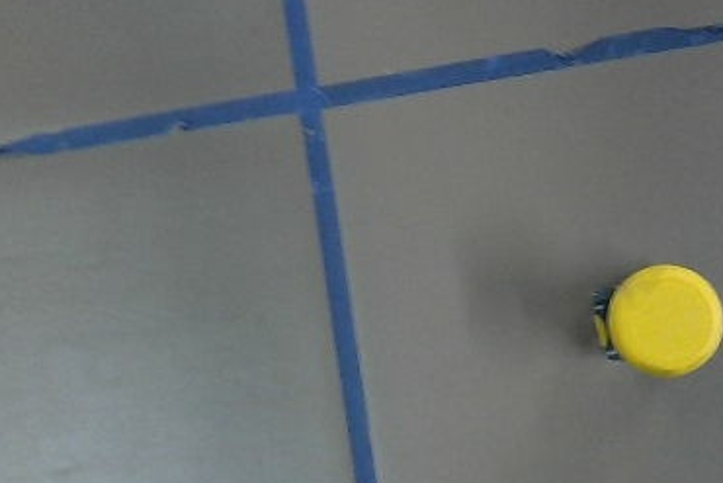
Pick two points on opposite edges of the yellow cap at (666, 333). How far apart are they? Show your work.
True span ≈ 3.8 cm
Edge pixels: (666, 264), (666, 376)
Span in pixels = 376 − 264 = 112 px
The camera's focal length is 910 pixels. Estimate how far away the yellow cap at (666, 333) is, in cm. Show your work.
Distance from the camera = focal length × true span ÷ span in pixels = 910 × 3.8 ÷ 112 = 30.9 cm
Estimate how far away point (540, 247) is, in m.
0.388
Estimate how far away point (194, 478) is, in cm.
41.1
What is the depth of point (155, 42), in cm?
40.0
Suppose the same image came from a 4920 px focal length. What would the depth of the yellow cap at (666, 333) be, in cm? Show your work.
Distance from the camera = focal length × true span ÷ span in pixels = 4920 × 3.8 ÷ 112 = 166.9 cm
